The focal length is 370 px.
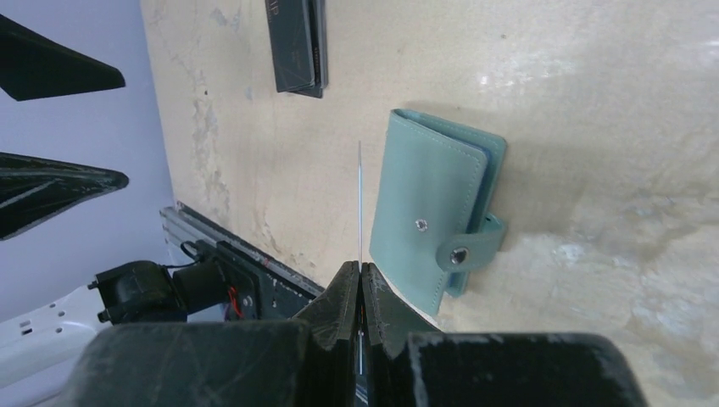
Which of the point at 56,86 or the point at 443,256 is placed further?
the point at 56,86

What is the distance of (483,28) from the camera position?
186 millimetres

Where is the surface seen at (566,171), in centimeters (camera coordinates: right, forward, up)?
(9.4, 17.2, 1.7)

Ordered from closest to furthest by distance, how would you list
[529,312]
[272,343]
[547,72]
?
[272,343] < [547,72] < [529,312]

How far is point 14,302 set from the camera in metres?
0.596

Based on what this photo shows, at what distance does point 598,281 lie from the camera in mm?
173

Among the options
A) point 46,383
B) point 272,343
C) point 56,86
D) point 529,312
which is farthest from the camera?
point 46,383

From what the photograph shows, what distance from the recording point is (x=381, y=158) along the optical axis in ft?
0.852

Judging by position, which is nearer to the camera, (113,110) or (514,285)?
(514,285)

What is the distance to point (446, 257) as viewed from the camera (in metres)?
0.179

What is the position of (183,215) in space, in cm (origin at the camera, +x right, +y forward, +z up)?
(-32.6, 65.3, -1.3)

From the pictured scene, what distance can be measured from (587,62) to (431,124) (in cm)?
8.4

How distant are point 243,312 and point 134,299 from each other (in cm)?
13.2

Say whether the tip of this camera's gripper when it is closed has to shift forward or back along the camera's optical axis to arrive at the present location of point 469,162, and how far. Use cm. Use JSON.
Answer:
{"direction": "forward", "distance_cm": 3.1}

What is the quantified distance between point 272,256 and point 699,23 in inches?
15.49

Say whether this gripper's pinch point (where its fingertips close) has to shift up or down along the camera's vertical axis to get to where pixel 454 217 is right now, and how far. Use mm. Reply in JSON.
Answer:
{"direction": "up", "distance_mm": 22}

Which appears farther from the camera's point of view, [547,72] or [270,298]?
[270,298]

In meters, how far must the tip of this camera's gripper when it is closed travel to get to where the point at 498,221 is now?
0.091

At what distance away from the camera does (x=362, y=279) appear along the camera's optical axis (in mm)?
119

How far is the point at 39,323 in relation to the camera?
382 mm

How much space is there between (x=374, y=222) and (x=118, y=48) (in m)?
0.631

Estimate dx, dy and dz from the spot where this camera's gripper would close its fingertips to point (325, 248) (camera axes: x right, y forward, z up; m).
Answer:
(-0.036, 0.191, -0.011)

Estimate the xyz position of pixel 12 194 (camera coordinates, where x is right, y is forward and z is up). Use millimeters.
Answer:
(-199, 205, 8)

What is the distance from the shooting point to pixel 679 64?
0.445ft

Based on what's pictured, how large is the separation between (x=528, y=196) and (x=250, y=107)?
0.298 metres

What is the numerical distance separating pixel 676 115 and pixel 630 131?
0.015 meters

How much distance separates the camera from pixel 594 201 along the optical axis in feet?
0.546
